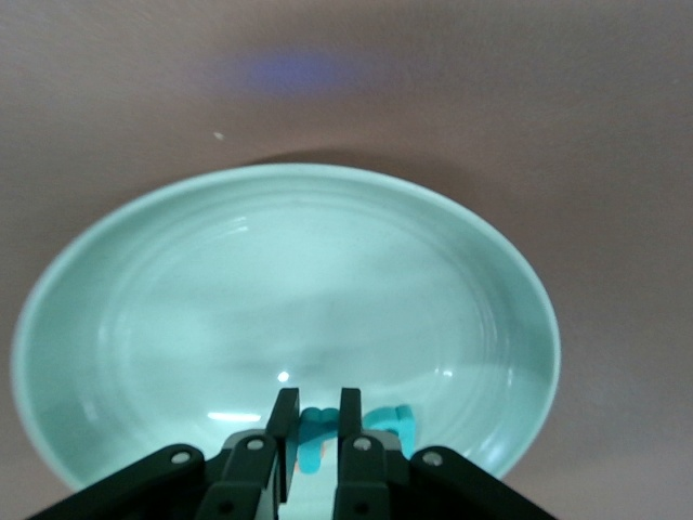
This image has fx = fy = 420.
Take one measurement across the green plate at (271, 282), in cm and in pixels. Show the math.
Actual size: about 17.6 cm
Edges: (17, 331), (554, 316)
Size in the image = sqrt((554 - 17)^2 + (331 - 316)^2) = 537 px
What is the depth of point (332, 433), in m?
0.15
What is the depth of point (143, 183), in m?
0.14
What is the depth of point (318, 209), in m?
0.14
